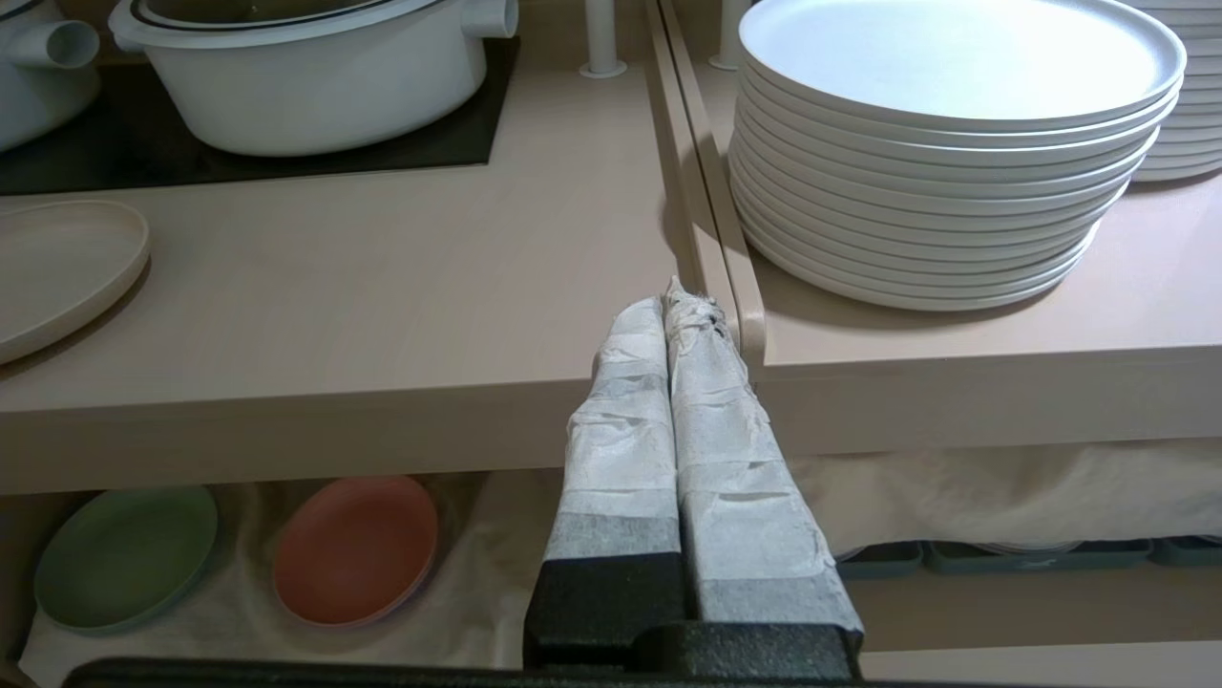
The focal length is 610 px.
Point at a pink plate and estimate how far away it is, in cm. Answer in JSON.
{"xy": [358, 543], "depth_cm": 74.1}
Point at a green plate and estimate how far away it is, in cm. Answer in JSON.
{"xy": [120, 565], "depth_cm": 72.9}
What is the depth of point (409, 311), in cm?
40.0
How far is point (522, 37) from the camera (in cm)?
76.1
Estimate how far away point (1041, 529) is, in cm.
66.0
